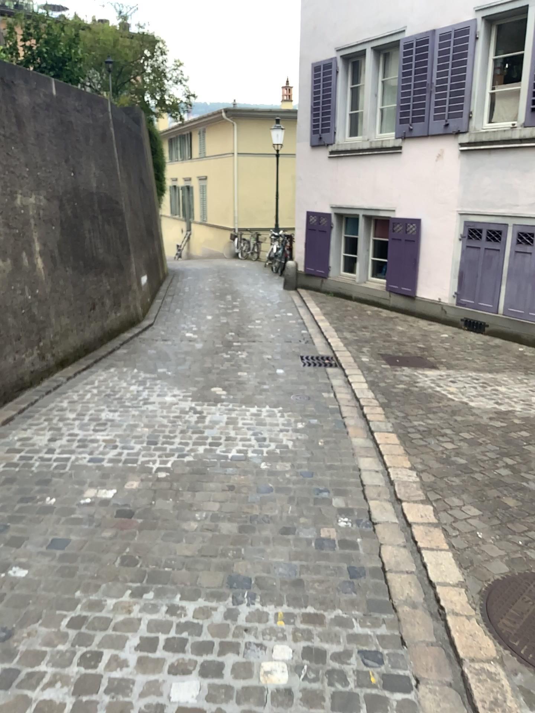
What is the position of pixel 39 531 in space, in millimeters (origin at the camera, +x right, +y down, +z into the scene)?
(-1063, 858, 2801)

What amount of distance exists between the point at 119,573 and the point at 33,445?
1597 millimetres

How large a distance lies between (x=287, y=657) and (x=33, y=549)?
1264mm

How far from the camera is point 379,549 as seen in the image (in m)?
2.79

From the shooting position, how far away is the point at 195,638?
2152 millimetres

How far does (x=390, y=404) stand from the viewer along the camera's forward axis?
481cm

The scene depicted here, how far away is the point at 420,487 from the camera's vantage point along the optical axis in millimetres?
3354

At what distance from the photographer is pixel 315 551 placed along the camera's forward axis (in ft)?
9.02

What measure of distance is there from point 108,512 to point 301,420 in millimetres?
1827

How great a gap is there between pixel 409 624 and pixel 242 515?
1.04 meters

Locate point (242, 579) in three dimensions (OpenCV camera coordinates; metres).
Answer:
(-0.10, 0.97, 2.51)

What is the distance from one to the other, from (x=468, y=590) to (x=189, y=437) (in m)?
2.14

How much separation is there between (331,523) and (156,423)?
1.75 meters

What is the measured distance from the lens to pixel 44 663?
201 centimetres

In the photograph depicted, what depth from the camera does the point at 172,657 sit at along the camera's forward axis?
80.9 inches

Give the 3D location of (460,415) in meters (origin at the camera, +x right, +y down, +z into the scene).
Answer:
(1.50, 0.51, 4.64)

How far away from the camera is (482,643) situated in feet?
7.01

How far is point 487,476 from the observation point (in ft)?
11.7
